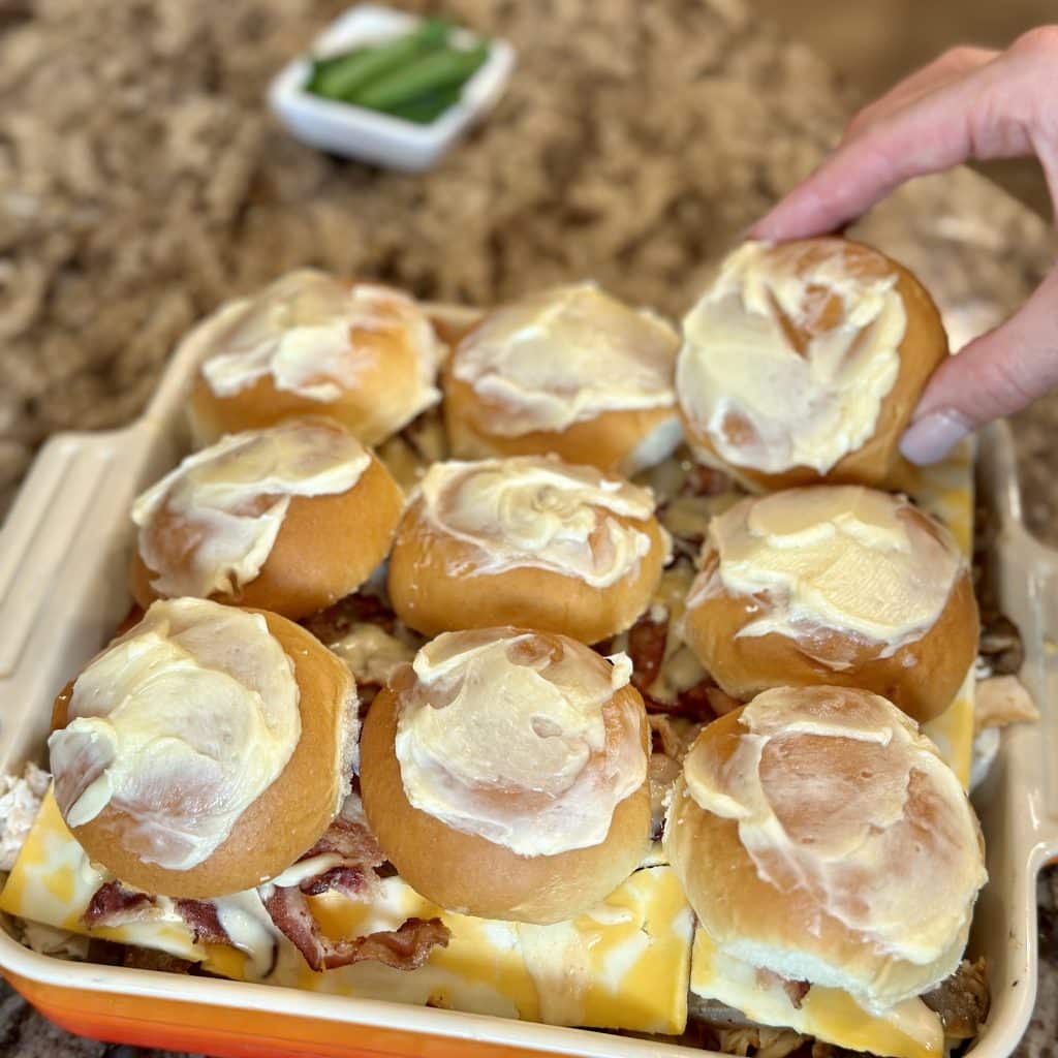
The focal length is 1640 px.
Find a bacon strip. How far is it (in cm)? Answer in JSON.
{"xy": [355, 946], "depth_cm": 34.9}
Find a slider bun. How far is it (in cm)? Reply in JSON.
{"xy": [827, 814], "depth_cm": 32.2}
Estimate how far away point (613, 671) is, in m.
0.348
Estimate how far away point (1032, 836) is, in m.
0.360
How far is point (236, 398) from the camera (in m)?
0.416
